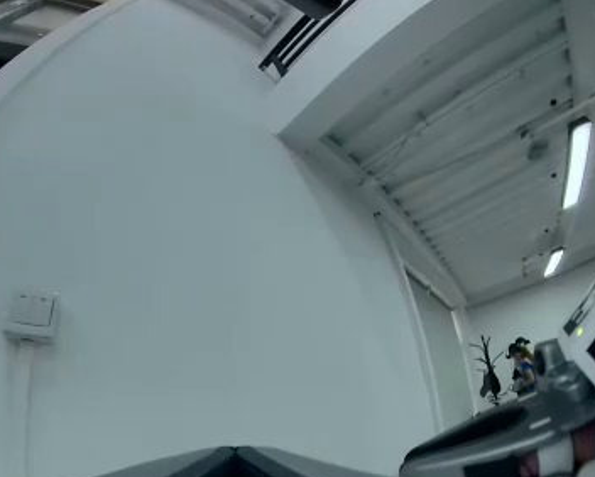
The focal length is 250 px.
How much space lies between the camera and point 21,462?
12.6 centimetres

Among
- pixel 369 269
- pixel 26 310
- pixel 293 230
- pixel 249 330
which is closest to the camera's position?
pixel 26 310

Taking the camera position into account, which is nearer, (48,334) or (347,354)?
(48,334)

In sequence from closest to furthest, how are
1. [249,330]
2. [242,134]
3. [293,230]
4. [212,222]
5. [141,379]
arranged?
[141,379], [249,330], [212,222], [293,230], [242,134]

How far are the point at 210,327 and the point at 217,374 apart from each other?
11.1 cm

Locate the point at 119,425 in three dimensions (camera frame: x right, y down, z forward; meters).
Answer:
(-0.288, 0.299, 0.274)

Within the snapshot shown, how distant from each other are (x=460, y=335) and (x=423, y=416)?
4.003m

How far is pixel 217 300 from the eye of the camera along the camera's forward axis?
1.913 feet

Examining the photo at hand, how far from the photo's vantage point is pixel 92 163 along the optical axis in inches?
20.63

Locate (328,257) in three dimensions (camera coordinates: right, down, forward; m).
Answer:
(0.138, 0.083, 1.155)

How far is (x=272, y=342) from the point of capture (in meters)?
0.647

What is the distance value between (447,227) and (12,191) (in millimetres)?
3488

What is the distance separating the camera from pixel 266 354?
0.607 meters

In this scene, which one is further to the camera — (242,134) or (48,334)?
(242,134)

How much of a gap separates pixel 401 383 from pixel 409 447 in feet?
1.066

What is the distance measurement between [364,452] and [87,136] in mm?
1324

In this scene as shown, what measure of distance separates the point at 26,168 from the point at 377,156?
2.041m

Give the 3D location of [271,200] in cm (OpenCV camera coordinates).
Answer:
(-10.0, -15.2, 103.9)

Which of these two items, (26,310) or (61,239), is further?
(61,239)

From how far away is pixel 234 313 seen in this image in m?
0.600

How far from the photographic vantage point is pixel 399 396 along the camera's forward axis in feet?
3.579

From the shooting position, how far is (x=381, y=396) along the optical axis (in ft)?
3.129

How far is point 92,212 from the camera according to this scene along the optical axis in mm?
458
